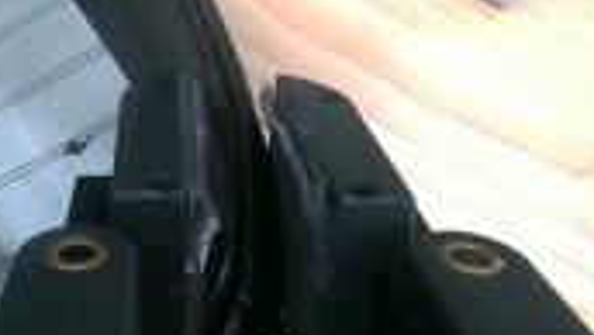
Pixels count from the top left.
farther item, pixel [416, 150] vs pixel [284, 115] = pixel [416, 150]
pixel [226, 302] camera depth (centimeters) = 9.9
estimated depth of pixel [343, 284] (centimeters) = 8.4
